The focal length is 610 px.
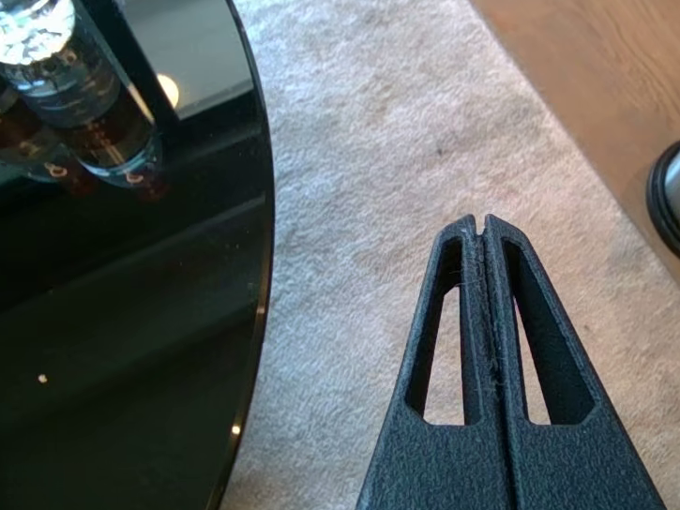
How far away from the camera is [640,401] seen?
702 millimetres

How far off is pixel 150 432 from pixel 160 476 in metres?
0.02

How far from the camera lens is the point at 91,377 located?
318mm

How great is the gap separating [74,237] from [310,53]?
0.69 metres

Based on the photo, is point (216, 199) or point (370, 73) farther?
point (370, 73)

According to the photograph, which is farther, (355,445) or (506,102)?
(506,102)

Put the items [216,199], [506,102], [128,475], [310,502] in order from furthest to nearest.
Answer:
[506,102]
[310,502]
[216,199]
[128,475]

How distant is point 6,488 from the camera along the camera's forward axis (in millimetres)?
301

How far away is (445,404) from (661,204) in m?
0.40

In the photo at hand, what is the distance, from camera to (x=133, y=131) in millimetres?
374

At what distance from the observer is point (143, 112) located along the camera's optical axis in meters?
0.38

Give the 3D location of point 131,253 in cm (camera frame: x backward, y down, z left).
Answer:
(-34.3, 0.0, 10.8)

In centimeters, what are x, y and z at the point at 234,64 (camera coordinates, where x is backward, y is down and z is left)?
(-39.1, -11.6, 6.3)

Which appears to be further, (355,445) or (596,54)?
(596,54)

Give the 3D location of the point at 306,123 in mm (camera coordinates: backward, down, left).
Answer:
(-914, -189, 46)

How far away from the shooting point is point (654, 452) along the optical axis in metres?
0.68

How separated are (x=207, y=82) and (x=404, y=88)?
1.922 feet

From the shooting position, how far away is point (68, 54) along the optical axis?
0.38m

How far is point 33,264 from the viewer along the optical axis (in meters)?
0.35

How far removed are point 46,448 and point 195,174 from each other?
156mm

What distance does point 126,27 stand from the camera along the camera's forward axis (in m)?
0.41

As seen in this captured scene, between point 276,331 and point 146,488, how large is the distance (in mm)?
488

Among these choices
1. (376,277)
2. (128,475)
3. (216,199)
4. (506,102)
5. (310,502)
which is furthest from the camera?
(506,102)
